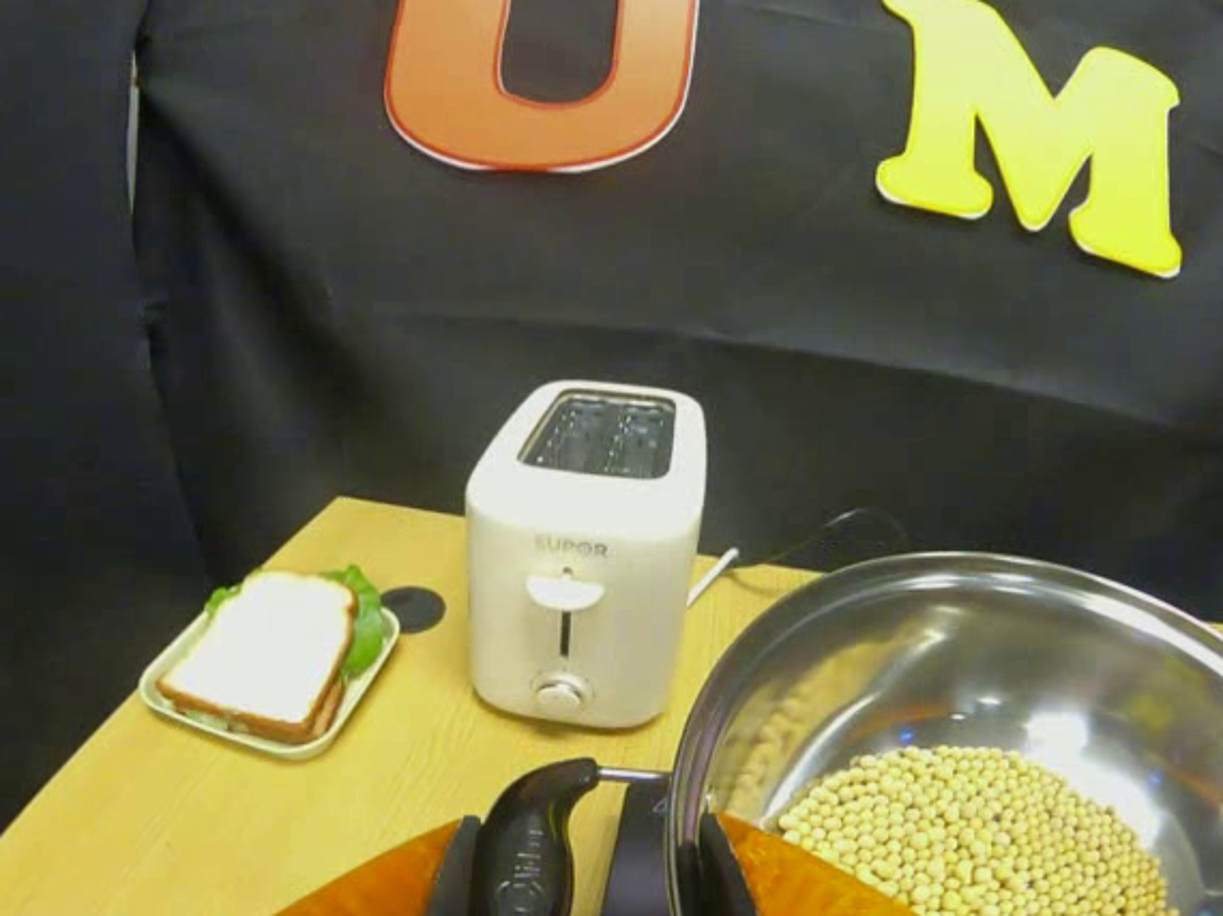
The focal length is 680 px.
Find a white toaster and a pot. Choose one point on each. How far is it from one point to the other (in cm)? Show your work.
White toaster: at (582, 494), depth ~ 31.4 cm
Pot: at (925, 648), depth ~ 22.6 cm
Gap across the image ~ 14.4 cm
Depth gap = 31.4 - 22.6 = 8.8 cm
Straight-line distance = sqrt(gap across the image**2 + depth gap**2) = sqrt(14.4**2 + 8.8**2) = 16.9 cm
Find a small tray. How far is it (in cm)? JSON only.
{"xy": [192, 719], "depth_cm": 32.0}
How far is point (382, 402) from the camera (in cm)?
62.9
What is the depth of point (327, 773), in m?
0.319
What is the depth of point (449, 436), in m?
0.640
